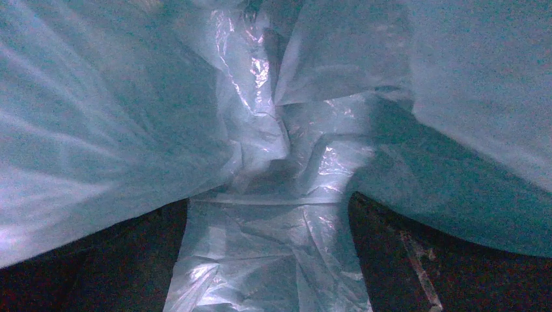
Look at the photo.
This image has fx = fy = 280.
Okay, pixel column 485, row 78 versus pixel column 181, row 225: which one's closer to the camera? pixel column 485, row 78
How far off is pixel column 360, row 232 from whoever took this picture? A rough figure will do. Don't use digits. twelve centimetres
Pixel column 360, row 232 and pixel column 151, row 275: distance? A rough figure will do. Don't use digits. nine centimetres
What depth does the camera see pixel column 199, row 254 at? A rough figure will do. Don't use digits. twelve centimetres
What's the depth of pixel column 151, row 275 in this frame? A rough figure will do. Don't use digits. ten centimetres
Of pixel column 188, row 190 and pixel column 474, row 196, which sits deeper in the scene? pixel column 188, row 190
